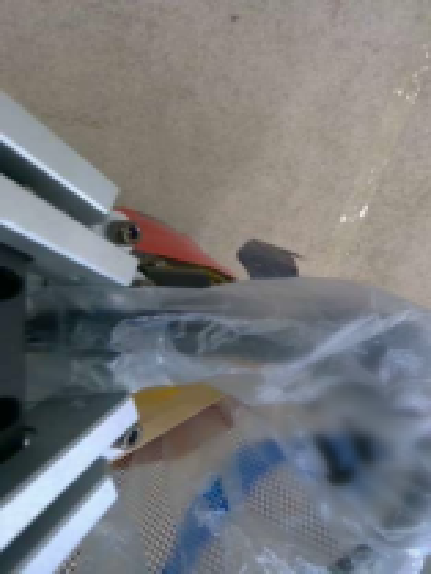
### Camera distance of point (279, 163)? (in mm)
439 millimetres.

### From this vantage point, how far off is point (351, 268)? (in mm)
565 millimetres.

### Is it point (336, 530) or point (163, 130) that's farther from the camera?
Point (163, 130).

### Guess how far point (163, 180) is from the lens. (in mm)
388 millimetres.

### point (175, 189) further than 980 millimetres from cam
No.

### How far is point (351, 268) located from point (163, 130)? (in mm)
353 millimetres.

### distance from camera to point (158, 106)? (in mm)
359 millimetres.

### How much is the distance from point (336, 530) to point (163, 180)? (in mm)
371 millimetres.

